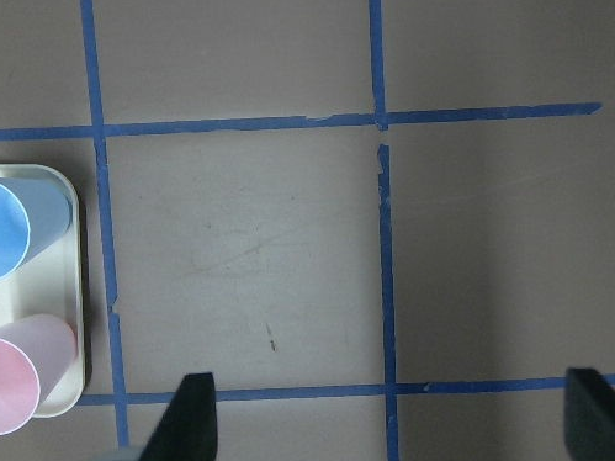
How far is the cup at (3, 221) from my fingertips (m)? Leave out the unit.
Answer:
0.433
